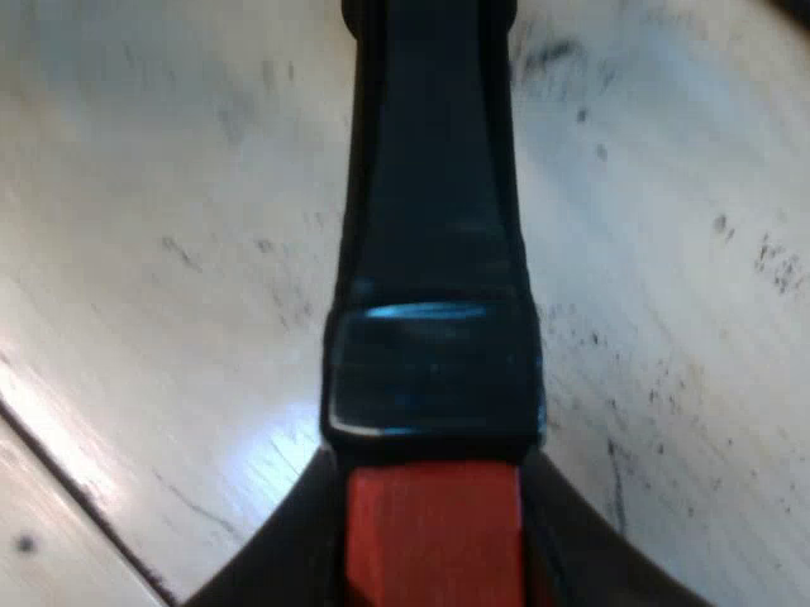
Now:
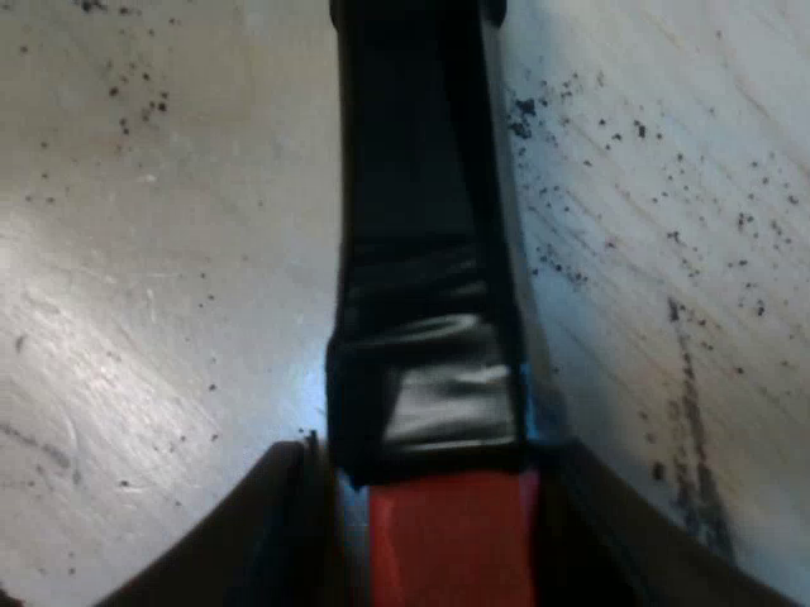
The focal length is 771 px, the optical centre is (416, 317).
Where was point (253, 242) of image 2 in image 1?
hidden
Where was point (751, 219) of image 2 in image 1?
[656, 395]
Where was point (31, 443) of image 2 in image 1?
[212, 518]
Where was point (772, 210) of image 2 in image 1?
[669, 390]
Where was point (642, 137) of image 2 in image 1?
[594, 341]
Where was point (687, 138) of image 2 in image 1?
[620, 343]
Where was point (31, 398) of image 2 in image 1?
[211, 487]
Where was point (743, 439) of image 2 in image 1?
[649, 530]
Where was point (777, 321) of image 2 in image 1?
[670, 458]
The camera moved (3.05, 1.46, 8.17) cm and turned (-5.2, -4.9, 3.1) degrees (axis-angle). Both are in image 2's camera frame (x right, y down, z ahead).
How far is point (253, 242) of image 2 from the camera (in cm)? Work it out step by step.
Same point in image 1: hidden, so can't triangulate
Estimated depth ≈ 13.3 cm
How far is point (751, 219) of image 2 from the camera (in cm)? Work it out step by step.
Same point in image 1: (656, 395)
Lens distortion: small
Without the rotation = (656, 395) rotated by (5.2, 4.9, -3.1) degrees = (731, 311)
Disparity in y = 311 − 219 = 92 px
Pixels from centre = 311 − 317 = -6 px
Depth = (focal length × move down − pixels from centre × move ahead) ÷ disparity = (771 × 1.46 − (-6) × 8.17) ÷ 92 = (1125.66 − (-49.02)) ÷ 92 = 1174.68 ÷ 92 = 12.8 cm
